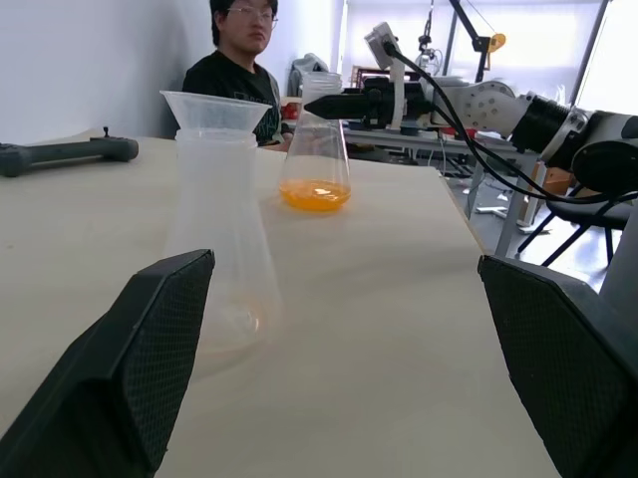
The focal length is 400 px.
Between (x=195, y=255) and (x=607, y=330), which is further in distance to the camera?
(x=195, y=255)

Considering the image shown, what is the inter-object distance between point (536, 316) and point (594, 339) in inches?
0.58

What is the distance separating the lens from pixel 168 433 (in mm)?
73

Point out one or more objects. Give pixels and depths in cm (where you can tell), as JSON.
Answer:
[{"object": "person", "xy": [243, 59], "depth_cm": 115.6}, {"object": "transparent funnel", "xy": [215, 103]}]

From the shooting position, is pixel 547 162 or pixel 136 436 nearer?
pixel 136 436

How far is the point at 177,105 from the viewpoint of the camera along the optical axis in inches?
7.47

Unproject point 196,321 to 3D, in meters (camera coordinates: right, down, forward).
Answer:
(-0.027, 0.019, 0.089)

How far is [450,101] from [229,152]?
0.313 meters

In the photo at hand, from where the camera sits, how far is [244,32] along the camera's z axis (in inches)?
43.23

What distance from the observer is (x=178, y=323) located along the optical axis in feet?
0.254

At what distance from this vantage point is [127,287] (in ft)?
0.240

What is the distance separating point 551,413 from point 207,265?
0.080 metres

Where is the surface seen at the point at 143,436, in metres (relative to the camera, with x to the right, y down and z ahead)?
(-0.028, 0.032, 0.063)

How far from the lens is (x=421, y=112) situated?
43.8cm

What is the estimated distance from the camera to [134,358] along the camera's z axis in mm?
60

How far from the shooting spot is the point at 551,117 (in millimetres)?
402

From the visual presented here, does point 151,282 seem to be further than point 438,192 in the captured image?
No
